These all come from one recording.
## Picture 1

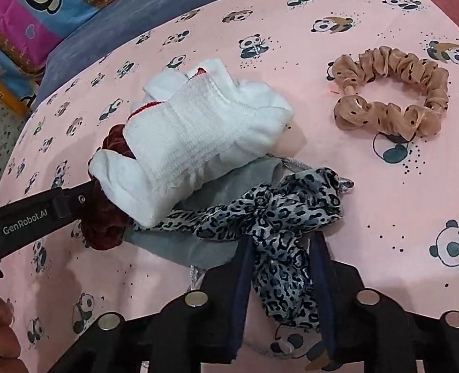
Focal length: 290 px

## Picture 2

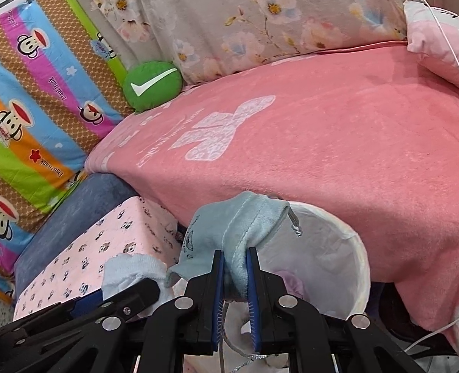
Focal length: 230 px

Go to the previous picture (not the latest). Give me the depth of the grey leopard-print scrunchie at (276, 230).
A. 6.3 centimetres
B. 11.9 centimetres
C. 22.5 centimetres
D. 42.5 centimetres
B. 11.9 centimetres
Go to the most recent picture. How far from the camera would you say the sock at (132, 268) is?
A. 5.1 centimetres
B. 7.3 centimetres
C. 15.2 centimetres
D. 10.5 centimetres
C. 15.2 centimetres
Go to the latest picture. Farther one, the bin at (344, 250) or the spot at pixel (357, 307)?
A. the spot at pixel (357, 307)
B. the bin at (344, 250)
B. the bin at (344, 250)
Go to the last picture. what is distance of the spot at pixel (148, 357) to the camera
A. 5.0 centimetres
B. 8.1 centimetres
A. 5.0 centimetres
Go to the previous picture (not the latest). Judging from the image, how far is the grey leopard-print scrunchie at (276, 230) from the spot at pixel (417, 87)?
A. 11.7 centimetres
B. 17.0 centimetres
A. 11.7 centimetres
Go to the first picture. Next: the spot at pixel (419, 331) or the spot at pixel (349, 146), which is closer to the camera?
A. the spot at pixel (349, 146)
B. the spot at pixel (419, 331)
B. the spot at pixel (419, 331)
